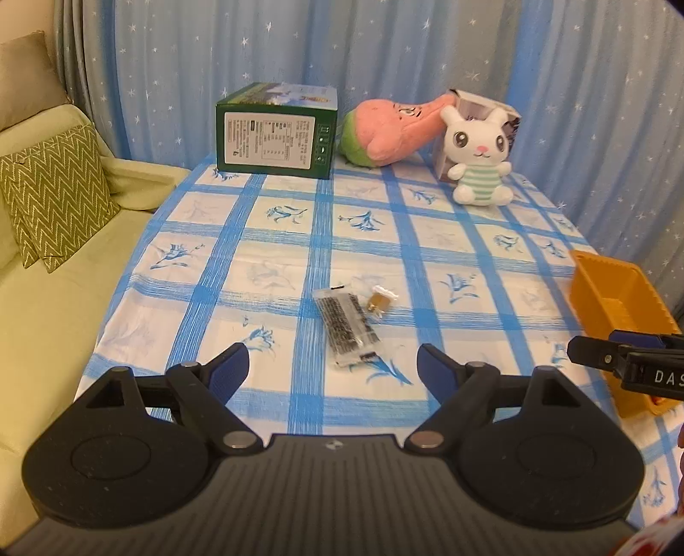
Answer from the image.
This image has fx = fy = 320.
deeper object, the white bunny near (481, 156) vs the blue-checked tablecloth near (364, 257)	The white bunny
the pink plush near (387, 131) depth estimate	54.2 cm
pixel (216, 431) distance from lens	6.2 cm
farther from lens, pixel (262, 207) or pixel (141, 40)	Pixel (141, 40)
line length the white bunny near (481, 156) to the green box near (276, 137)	35.6 cm
